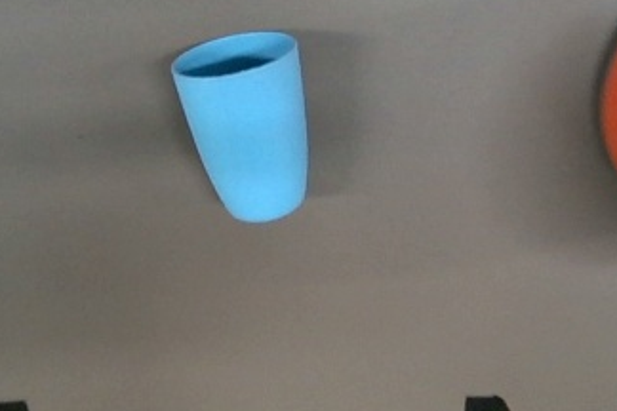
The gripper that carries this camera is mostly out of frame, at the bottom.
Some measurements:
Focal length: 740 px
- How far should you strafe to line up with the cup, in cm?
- 1.8 cm left.
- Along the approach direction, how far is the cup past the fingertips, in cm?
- ~28.3 cm.
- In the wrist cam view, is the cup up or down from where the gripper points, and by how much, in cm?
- 3.5 cm up.
